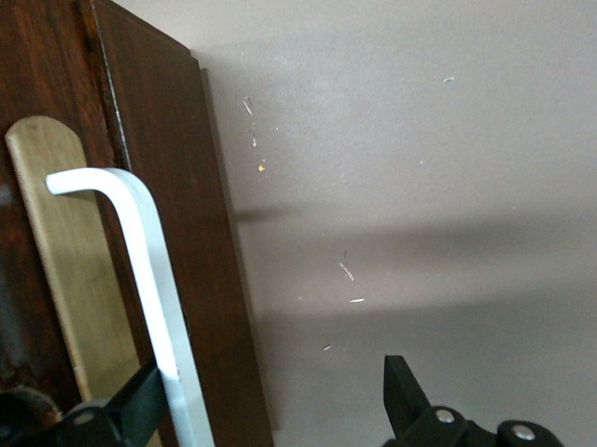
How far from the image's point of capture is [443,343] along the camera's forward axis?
26.5 cm

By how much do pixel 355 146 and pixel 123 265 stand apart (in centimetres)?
16.7

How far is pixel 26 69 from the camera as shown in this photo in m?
0.12

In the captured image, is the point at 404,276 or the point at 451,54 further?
the point at 404,276

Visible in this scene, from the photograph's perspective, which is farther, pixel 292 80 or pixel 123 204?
pixel 292 80

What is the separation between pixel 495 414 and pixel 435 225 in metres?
0.15

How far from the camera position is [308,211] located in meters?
0.27

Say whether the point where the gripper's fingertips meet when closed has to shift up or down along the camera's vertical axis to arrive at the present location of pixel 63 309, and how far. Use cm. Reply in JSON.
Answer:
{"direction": "up", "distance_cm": 3.4}

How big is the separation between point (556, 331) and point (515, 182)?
0.359 feet

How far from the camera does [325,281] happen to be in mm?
274

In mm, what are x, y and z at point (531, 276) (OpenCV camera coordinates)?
(157, 33, 245)

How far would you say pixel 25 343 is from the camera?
111 mm

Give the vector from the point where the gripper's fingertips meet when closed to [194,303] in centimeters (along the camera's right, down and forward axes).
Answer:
(-5.1, -1.9, 4.3)

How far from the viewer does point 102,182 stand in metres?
0.12

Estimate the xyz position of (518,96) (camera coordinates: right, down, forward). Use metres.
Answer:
(0.137, -0.083, 0.226)

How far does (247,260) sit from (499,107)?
0.670ft

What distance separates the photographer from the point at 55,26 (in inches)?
5.43

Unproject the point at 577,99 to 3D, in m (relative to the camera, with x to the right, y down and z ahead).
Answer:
(0.170, -0.079, 0.220)

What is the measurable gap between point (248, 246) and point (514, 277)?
0.628ft

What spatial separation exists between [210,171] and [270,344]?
144 millimetres

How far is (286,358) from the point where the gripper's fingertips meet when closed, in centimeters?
13.5

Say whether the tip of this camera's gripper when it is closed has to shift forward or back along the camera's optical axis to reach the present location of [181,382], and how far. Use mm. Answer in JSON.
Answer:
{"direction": "back", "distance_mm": 32}

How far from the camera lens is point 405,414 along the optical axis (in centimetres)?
11.6

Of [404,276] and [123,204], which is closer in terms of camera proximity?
[123,204]

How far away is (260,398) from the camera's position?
290mm
